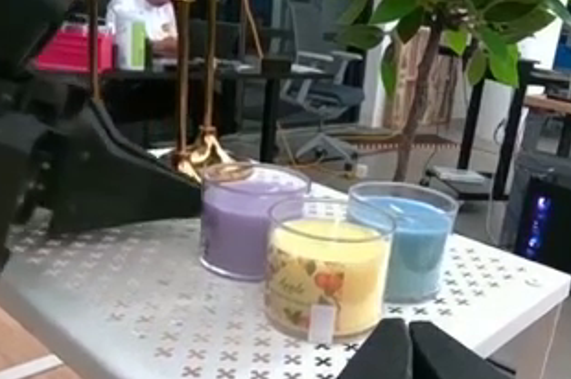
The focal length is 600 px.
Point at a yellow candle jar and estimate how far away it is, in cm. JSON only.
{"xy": [325, 251], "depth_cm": 21.7}
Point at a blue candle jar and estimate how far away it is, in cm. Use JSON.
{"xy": [424, 210], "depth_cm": 27.5}
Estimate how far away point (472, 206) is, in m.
3.735
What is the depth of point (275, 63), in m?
3.409
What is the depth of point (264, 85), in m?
3.500
